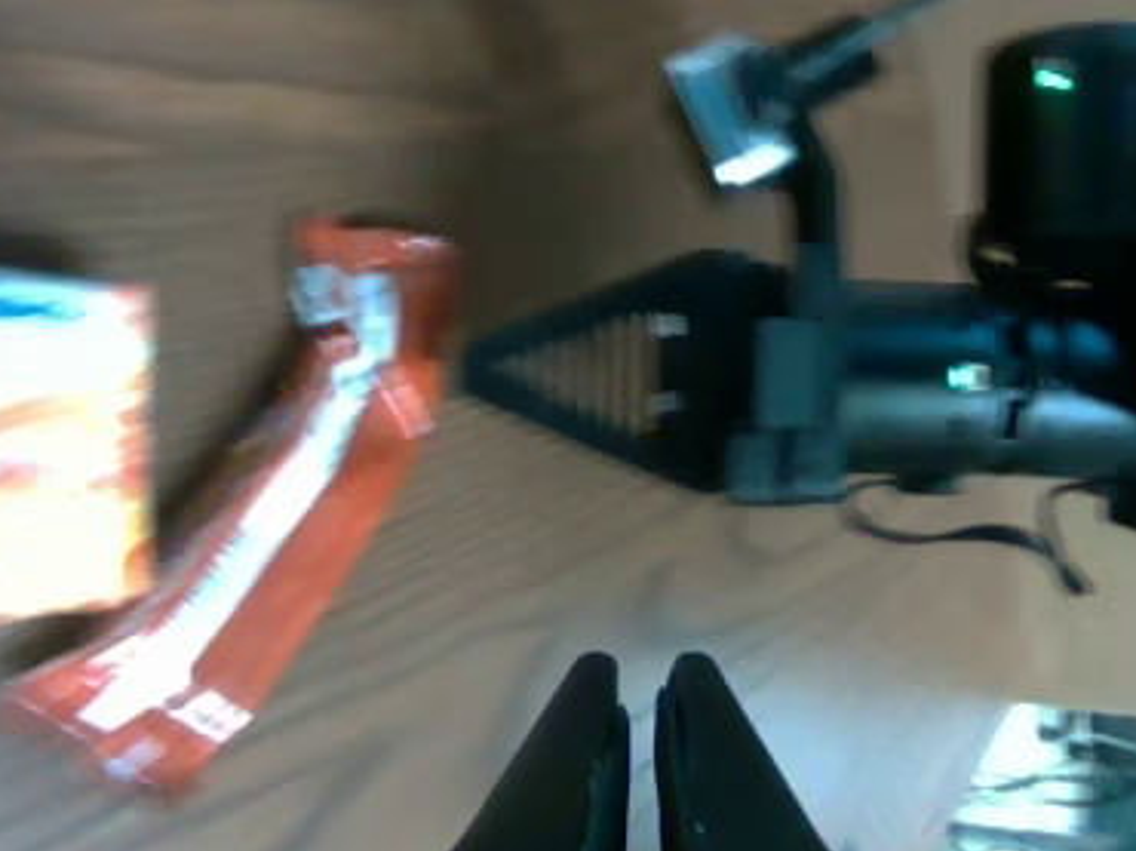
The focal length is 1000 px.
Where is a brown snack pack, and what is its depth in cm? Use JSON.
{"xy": [151, 695], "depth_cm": 23.2}
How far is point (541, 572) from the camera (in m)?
0.36
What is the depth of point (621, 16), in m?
0.44
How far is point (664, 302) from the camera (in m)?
0.27
